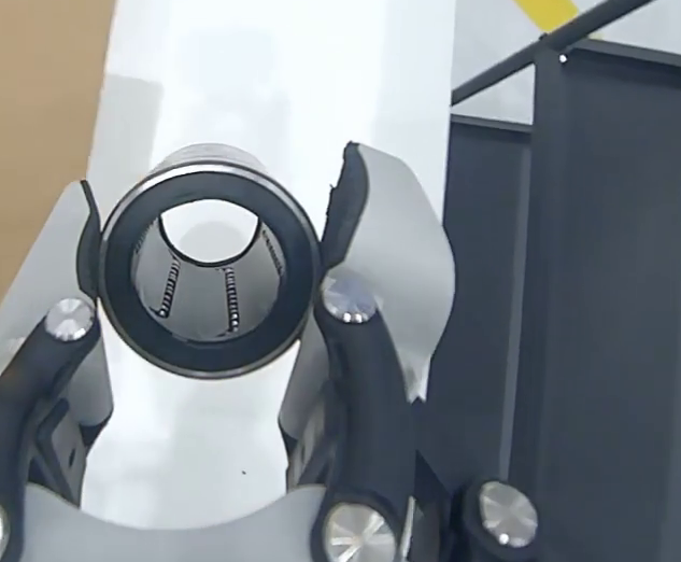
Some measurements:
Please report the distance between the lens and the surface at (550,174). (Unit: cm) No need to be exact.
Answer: 66 cm
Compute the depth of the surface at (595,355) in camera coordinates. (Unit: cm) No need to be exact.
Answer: 69 cm
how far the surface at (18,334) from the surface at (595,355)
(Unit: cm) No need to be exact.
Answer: 70 cm
